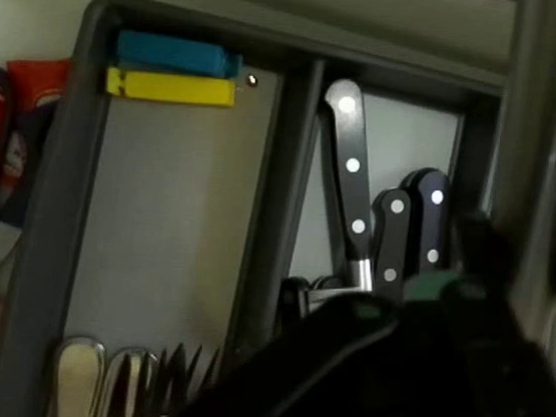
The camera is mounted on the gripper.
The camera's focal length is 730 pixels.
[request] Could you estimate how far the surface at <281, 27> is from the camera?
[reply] 395 mm
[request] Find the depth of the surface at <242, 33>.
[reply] 366 mm
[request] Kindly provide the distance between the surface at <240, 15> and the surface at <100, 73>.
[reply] 77 mm
